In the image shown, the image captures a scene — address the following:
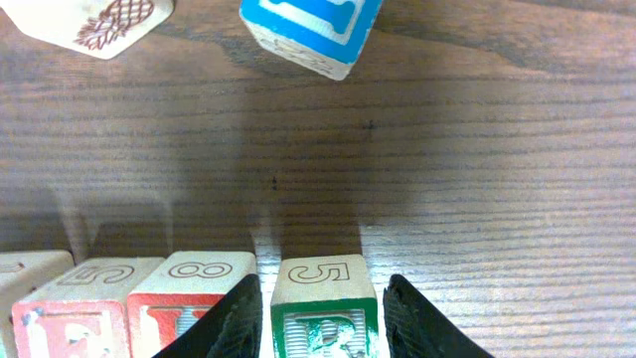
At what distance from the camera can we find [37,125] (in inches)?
4.24

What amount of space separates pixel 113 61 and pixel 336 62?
0.08 m

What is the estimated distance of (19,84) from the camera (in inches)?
4.15

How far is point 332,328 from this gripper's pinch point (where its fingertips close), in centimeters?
1.3

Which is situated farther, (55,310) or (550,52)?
(550,52)

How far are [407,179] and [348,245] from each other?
3.2cm

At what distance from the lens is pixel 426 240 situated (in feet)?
0.39

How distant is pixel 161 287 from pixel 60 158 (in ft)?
0.20

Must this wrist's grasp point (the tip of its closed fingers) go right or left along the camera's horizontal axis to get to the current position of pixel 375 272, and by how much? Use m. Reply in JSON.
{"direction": "right", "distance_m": 0.021}

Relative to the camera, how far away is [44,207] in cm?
11.3

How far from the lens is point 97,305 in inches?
3.43

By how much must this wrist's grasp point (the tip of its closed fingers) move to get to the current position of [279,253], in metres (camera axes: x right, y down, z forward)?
(-0.014, -0.007, 0.022)

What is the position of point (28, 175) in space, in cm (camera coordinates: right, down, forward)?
(-10.1, -0.1, 11.1)

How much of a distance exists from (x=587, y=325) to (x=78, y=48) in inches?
7.91

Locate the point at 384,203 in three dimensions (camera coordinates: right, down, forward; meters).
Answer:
(0.023, 0.008, 0.115)

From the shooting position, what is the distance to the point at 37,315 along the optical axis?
0.286 ft

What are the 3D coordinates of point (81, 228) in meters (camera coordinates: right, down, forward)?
(-0.085, 0.017, 0.114)

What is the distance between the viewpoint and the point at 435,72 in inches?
4.24

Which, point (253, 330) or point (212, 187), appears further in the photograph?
point (212, 187)

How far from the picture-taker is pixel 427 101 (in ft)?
0.36

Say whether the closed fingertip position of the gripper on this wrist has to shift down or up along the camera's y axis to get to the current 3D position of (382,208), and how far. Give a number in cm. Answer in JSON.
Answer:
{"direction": "up", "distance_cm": 2.3}

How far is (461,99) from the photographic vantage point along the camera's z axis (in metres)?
0.11

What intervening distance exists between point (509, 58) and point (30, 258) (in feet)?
0.58
